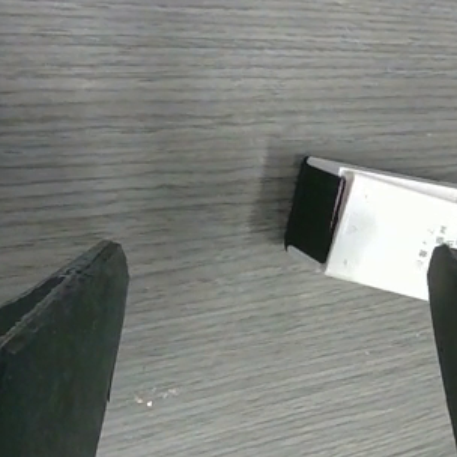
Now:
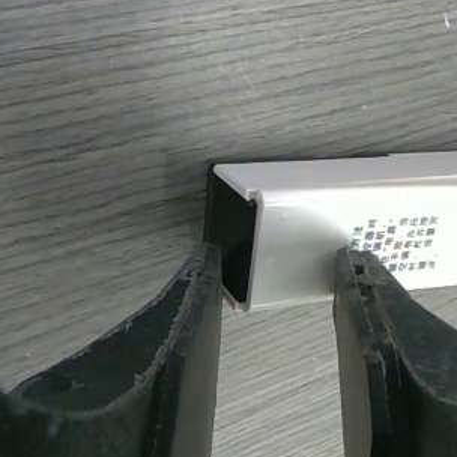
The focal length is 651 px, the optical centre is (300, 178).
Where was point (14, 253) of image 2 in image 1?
[156, 196]
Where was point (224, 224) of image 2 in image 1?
[319, 199]
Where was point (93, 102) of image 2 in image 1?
[235, 87]
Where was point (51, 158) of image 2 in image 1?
[198, 124]
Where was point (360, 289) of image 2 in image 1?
on the gripper
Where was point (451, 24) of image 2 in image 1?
out of view
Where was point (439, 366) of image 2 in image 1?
on the gripper
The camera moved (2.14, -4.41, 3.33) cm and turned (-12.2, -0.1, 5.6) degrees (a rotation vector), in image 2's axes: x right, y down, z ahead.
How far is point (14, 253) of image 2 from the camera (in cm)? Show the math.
Same point in image 1: (156, 196)
Lens distortion: small
With the camera's turn undone = (156, 196) rotated by (12.2, 0.1, -5.6) degrees = (151, 71)
Disparity in y = 71 - 253 = -182 px
Pixels from centre = 71 - 178 = -107 px
Depth = (focal length * move down - pixels from centre * move ahead) / disparity = (651 * (-4.41) - (-107) * 3.33) / (-182) = (-2870.91 - (-356.31)) / (-182) = -2514.6 / (-182) = 13.8 cm
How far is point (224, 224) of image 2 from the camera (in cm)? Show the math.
Same point in image 1: (319, 199)
Lens distortion: small
With the camera's turn undone = (319, 199) rotated by (12.2, 0.1, -5.6) degrees = (316, 57)
Disparity in y = 57 - 224 = -167 px
Pixels from centre = 57 - 178 = -121 px
Depth = (focal length * move down - pixels from centre * move ahead) / disparity = (651 * (-4.41) - (-121) * 3.33) / (-167) = (-2870.91 - (-402.93)) / (-167) = -2467.98 / (-167) = 14.8 cm
